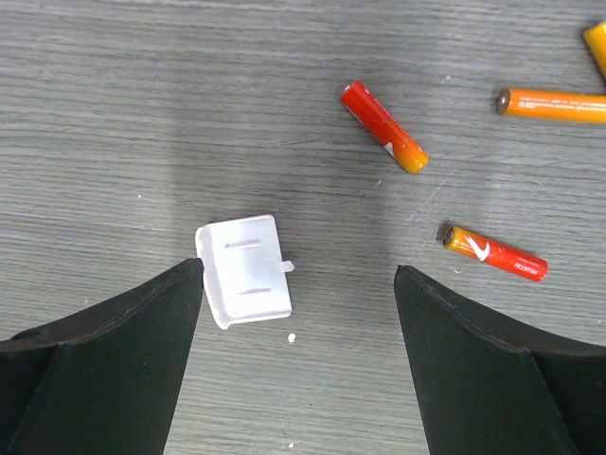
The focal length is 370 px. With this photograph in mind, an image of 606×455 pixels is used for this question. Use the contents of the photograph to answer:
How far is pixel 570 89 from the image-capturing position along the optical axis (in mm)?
145

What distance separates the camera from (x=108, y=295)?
178mm

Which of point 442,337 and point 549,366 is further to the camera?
point 442,337

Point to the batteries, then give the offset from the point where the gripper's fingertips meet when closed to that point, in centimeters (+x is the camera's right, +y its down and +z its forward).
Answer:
[383, 126], offset (3.4, -5.7, -0.5)

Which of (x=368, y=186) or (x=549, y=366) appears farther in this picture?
(x=368, y=186)

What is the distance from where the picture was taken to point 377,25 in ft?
0.474

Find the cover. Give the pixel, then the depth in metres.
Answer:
(244, 270), 0.169 metres

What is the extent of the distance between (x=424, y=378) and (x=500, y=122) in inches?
4.15

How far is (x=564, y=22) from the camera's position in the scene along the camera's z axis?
0.460ft

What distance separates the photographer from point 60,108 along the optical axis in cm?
15.9

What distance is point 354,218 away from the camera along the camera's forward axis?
0.162 metres

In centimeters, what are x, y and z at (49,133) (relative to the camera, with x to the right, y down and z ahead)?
(-11.3, -4.1, 16.2)

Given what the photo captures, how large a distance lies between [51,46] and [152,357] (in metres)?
0.139

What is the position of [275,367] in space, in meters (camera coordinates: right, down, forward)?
(-0.014, 0.069, 0.182)

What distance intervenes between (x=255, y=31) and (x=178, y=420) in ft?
0.626

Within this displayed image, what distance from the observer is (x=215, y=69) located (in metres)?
0.152

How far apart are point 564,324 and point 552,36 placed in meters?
0.123

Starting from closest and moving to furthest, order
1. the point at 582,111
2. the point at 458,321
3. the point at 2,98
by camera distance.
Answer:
the point at 458,321
the point at 582,111
the point at 2,98

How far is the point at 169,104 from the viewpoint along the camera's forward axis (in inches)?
6.15
